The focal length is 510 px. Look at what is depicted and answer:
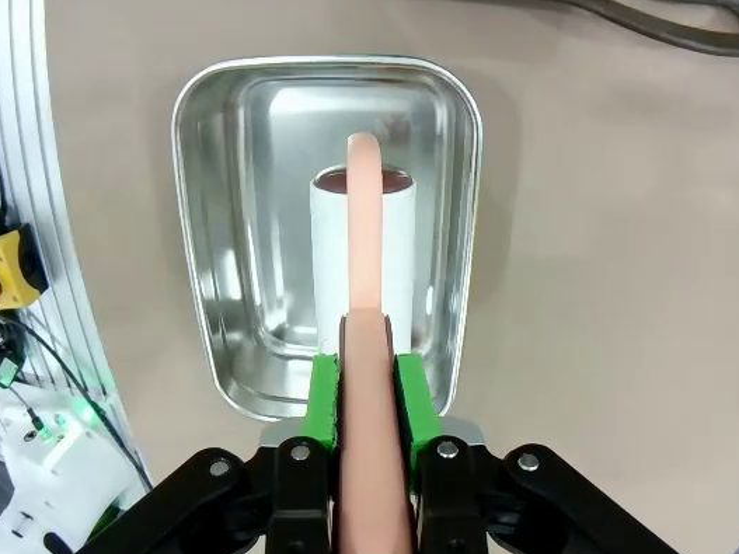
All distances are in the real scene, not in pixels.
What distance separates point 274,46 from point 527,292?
18.9cm

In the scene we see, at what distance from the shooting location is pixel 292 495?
91 mm

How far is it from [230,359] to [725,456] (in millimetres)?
380

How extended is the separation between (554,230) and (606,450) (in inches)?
7.12

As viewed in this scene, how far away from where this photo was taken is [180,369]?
331 millimetres

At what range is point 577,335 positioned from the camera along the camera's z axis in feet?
0.940

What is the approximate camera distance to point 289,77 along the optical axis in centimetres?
23.3

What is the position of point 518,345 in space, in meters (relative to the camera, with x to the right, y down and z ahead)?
(0.088, 0.041, 0.294)

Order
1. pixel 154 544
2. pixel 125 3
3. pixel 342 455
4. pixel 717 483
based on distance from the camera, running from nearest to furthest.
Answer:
pixel 154 544 < pixel 342 455 < pixel 125 3 < pixel 717 483

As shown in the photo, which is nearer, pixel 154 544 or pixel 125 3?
pixel 154 544

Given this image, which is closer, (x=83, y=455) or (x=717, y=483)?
(x=717, y=483)

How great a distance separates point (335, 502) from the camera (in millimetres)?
104

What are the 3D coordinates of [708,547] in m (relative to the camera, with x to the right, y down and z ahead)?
(0.342, 0.278, 0.383)

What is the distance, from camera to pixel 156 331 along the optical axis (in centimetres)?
31.8

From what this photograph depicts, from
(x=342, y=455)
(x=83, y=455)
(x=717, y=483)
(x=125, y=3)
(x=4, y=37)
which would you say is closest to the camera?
(x=342, y=455)

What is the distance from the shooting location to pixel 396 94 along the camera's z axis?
0.236m

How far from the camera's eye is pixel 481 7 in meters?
0.213

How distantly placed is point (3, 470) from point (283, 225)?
839 millimetres

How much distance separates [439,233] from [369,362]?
0.412ft

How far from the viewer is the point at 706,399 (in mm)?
299

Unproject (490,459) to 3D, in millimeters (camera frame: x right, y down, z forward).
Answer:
(27, 40, 106)
